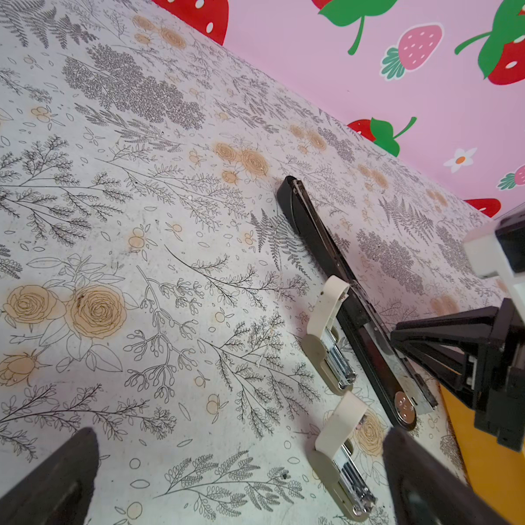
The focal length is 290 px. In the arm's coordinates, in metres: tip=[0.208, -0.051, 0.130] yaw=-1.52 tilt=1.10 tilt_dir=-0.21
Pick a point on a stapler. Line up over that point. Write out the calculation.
Stapler: pixel (330, 254)
Spot straight below the gripper: (151, 462)
Offset right in the image ~ 0.164 m
Offset up in the image ~ 0.187 m
Image right, in the arm's axes = (cos(yaw), sin(yaw)) = (cos(-1.52), sin(-1.52)) = (0.051, -0.999)
Image up, in the arm's axes = (-sin(yaw), cos(yaw)) = (0.999, 0.051)
Move = offset right * image right + offset up * image up = 0.164 * (0.051, -0.999) + 0.187 * (0.999, 0.051) = (0.195, -0.154) m
Goal = tip + move = (0.208, -0.051) + (0.195, -0.154) = (0.403, -0.205) m
Length of the move = sqrt(0.195**2 + (-0.154)**2) = 0.248 m
Lined up before the move (within 0.02 m)? 0.248 >= 0.02, so no
